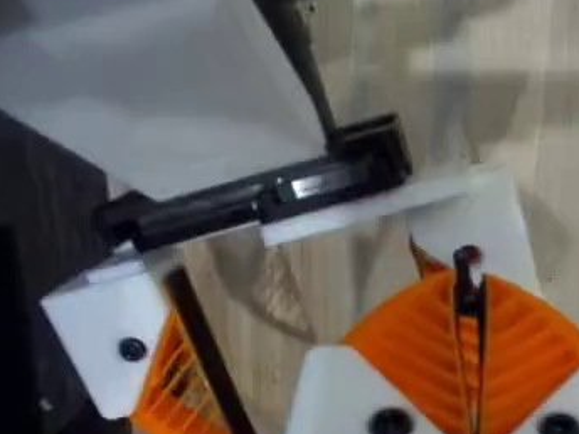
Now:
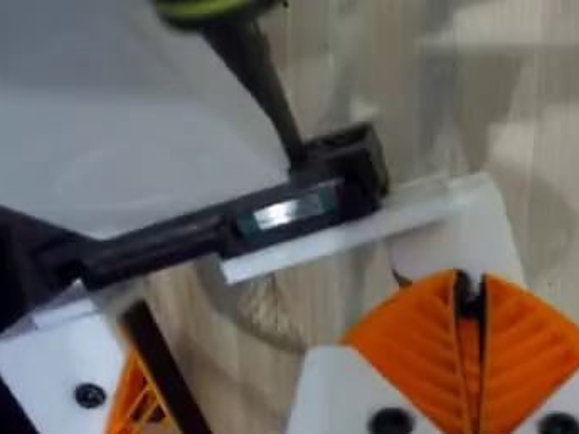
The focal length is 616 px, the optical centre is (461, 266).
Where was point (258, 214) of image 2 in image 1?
[295, 184]
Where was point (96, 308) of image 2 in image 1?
[143, 269]
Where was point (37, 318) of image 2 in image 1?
[90, 276]
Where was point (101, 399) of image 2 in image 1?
[142, 353]
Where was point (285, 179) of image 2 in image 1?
[322, 152]
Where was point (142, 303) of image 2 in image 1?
[182, 269]
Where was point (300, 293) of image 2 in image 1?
[313, 280]
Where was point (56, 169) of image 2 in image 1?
[139, 128]
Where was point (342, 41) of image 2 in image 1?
[362, 44]
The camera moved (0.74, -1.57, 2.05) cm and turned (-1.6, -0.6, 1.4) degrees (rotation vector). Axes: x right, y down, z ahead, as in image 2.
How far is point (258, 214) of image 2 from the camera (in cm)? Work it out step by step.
Match in image 1: (295, 184)
Lens distortion: small
With the camera's turn undone = (295, 184) rotated by (1.6, 0.6, -1.4) degrees = (299, 171)
Shift in y = 171 - 214 = -43 px
Pixels from centre = 171 - 266 = -95 px
Depth = (focal length * move down - pixels from centre * move ahead) / shift = (616 * (-1.57) - (-95) * 2.05) / (-43) = (-967.12 - (-194.75)) / (-43) = -772.37 / (-43) = 18.0 cm
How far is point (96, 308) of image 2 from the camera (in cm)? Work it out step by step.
Match in image 1: (143, 269)
Lens distortion: small
With the camera's turn undone = (143, 269) rotated by (1.6, 0.6, -1.4) degrees = (151, 259)
Shift in x = 151 - 96 = 55 px
Pixels from centre = 151 - 461 = -310 px
Depth = (focal length * move right - pixels from centre * move ahead) / shift = (616 * 0.74 - (-310) * 2.05) / 55 = (455.84 - (-635.5)) / 55 = 1091.34 / 55 = 19.8 cm
